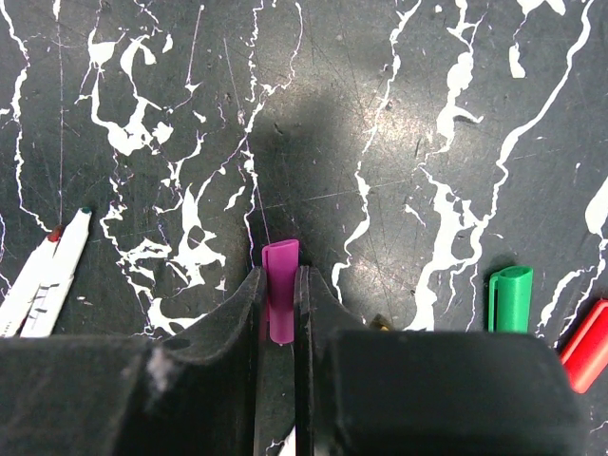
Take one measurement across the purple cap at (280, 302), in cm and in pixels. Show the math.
Real size ≈ 4.2 cm
Opposite edges: (280, 241), (280, 343)
Size in the image = 343 − 241 = 102 px
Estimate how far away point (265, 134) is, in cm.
13.8
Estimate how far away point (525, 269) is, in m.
0.143
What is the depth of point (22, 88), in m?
0.135
